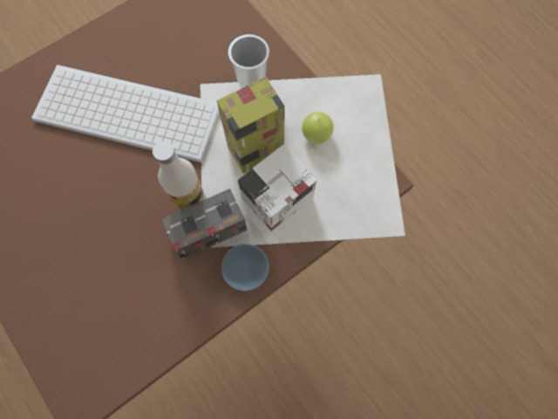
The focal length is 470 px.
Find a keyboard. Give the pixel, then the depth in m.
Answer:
(126, 112), 0.944 m

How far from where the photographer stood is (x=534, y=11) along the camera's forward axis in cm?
219.8

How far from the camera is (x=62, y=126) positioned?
3.085ft

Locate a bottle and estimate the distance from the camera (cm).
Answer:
(177, 177), 73.7 cm

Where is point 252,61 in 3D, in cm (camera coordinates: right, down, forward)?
(-5.4, -30.1, 95.6)

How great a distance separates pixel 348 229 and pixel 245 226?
0.637ft

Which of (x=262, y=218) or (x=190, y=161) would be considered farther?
(x=190, y=161)

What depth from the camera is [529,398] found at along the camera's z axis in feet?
5.487

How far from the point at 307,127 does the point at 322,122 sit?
1.17 inches

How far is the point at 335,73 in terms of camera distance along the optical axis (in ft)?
6.869

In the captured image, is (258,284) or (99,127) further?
(99,127)

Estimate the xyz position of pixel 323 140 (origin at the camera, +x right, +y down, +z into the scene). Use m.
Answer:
(0.087, -0.134, 0.906)

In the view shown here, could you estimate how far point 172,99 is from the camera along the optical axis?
0.954 m

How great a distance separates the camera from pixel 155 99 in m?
0.957

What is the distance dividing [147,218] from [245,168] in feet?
0.686

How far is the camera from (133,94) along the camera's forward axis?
0.960 meters

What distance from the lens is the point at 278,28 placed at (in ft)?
7.121

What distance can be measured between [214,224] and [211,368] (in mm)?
1058

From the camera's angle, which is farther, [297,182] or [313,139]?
[313,139]
